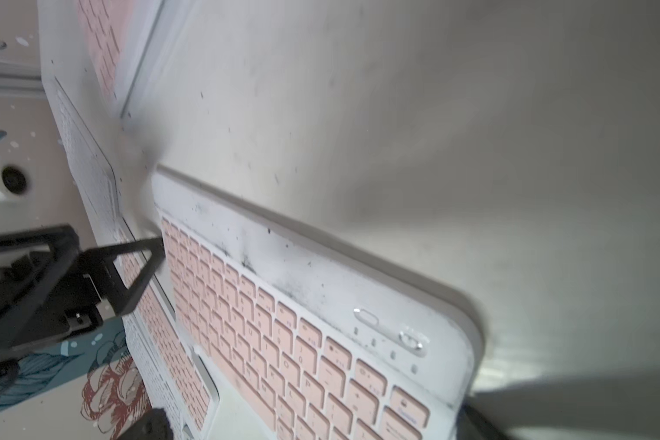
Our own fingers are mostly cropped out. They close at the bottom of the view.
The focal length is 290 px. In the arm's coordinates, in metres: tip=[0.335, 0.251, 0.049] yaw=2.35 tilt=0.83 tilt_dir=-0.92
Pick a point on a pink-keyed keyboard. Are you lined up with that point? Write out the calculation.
Pink-keyed keyboard: pixel (346, 418)
Going straight down, the gripper lands at: (372, 374)
Gap right in the image ≈ -0.012 m
Gap up in the image ≈ -0.030 m
Image right, in the arm's axes = (cos(yaw), sin(yaw)) = (cos(2.35), sin(2.35)) = (-0.703, 0.711)
Image up, in the arm's axes = (-sin(yaw), cos(yaw)) = (-0.711, -0.703)
Move = gap right · image right + gap up · image up = -0.012 · (-0.703, 0.711) + (-0.030) · (-0.711, -0.703) = (0.030, 0.013) m
Goal = tip + move = (0.335, 0.251) + (0.030, 0.013) = (0.365, 0.264) m
Length of the move = √(0.030² + 0.013²) = 0.033 m
Lined up (within 0.02 m)? 0.033 ≥ 0.02, so no
